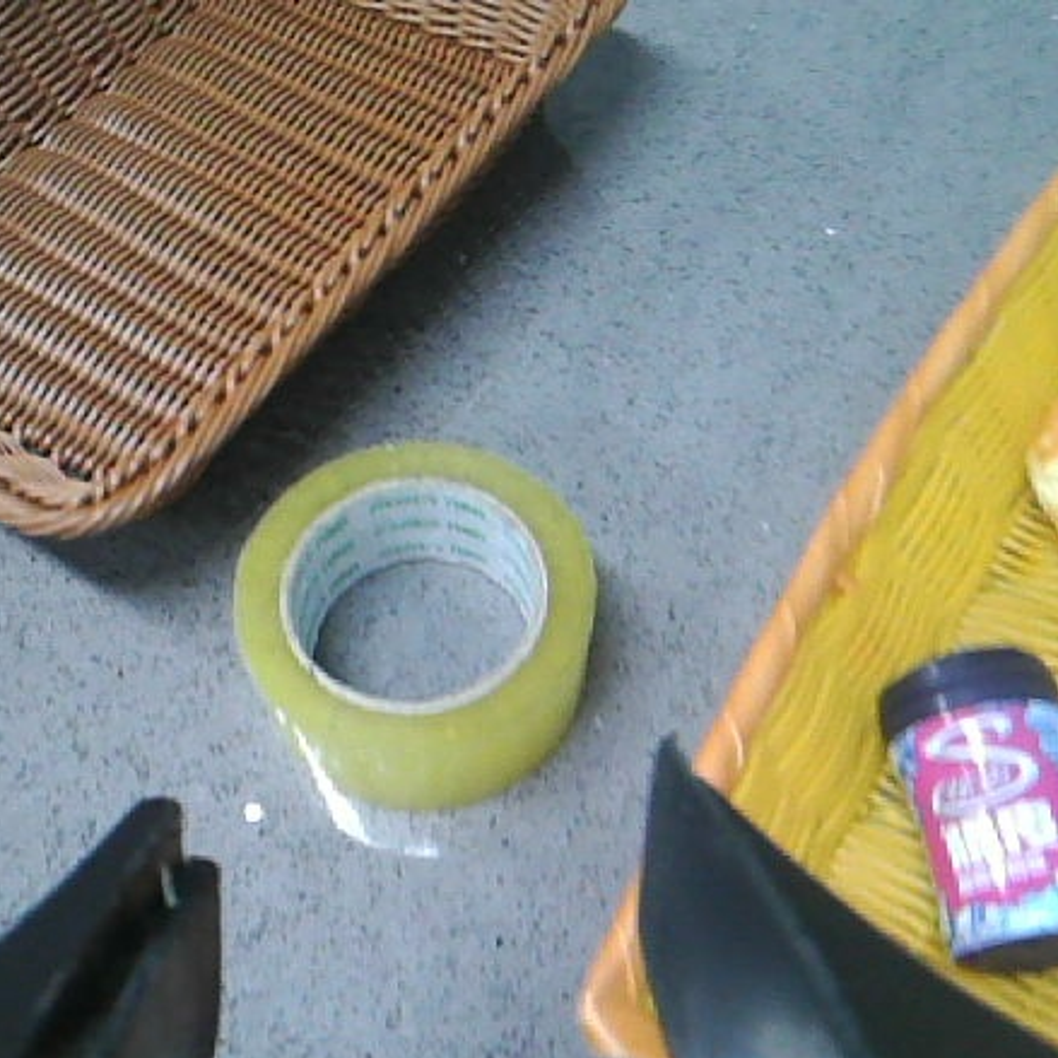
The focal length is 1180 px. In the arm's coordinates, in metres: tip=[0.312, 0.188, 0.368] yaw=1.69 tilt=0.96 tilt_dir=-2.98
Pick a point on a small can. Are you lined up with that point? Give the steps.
Small can: at (979, 733)
Spot straight below the gripper: below the image
Offset right in the image ≈ 0.137 m
Offset up in the image ≈ 0.097 m
Image right, in the arm's axes = (cos(yaw), sin(yaw)) = (cos(1.69), sin(1.69)) = (-0.119, 0.993)
Image up, in the arm's axes = (-sin(yaw), cos(yaw)) = (-0.993, -0.119)
Move = offset right · image right + offset up · image up = 0.137 · (-0.119, 0.993) + 0.097 · (-0.993, -0.119) = (-0.113, 0.124) m
Goal = tip + move = (0.312, 0.188) + (-0.113, 0.124) = (0.199, 0.312) m
Distance to move = √((-0.113)² + 0.124²) = 0.168 m
Lined up (within 0.02 m)? 0.168 ≥ 0.02, so no
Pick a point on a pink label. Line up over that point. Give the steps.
Pink label: at (1001, 806)
Spot straight below the gripper: below the image
Offset right in the image ≈ 0.137 m
Offset up in the image ≈ 0.078 m
Image right, in the arm's axes = (cos(yaw), sin(yaw)) = (cos(1.69), sin(1.69)) = (-0.119, 0.993)
Image up, in the arm's axes = (-sin(yaw), cos(yaw)) = (-0.993, -0.119)
Move = offset right · image right + offset up · image up = 0.137 · (-0.119, 0.993) + 0.078 · (-0.993, -0.119) = (-0.094, 0.127) m
Goal = tip + move = (0.312, 0.188) + (-0.094, 0.127) = (0.218, 0.315) m
Distance to move = √((-0.094)² + 0.127²) = 0.158 m
Lined up before the move (within 0.02 m)? 0.158 ≥ 0.02, so no
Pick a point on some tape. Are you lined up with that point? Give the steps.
Tape: at (381, 507)
Spot straight below the gripper: below the image
Offset right in the image ≈ -0.022 m
Offset up in the image ≈ 0.192 m
Image right, in the arm's axes = (cos(yaw), sin(yaw)) = (cos(1.69), sin(1.69)) = (-0.119, 0.993)
Image up, in the arm's axes = (-sin(yaw), cos(yaw)) = (-0.993, -0.119)
Move = offset right · image right + offset up · image up = -0.022 · (-0.119, 0.993) + 0.192 · (-0.993, -0.119) = (-0.188, -0.045) m
Goal = tip + move = (0.312, 0.188) + (-0.188, -0.045) = (0.124, 0.143) m
Distance to move = √((-0.188)² + (-0.045)²) = 0.193 m
Lined up (within 0.02 m)? 0.193 ≥ 0.02, so no
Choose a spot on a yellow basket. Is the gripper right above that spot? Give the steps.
Yellow basket: at (938, 555)
Spot straight below the gripper: below the image
Offset right in the image ≈ 0.150 m
Offset up in the image ≈ 0.167 m
Image right, in the arm's axes = (cos(yaw), sin(yaw)) = (cos(1.69), sin(1.69)) = (-0.119, 0.993)
Image up, in the arm's axes = (-sin(yaw), cos(yaw)) = (-0.993, -0.119)
Move = offset right · image right + offset up · image up = 0.150 · (-0.119, 0.993) + 0.167 · (-0.993, -0.119) = (-0.184, 0.129) m
Goal = tip + move = (0.312, 0.188) + (-0.184, 0.129) = (0.128, 0.317) m
Distance to move = √((-0.184)² + 0.129²) = 0.225 m
Lined up (within 0.02 m)? 0.225 ≥ 0.02, so no
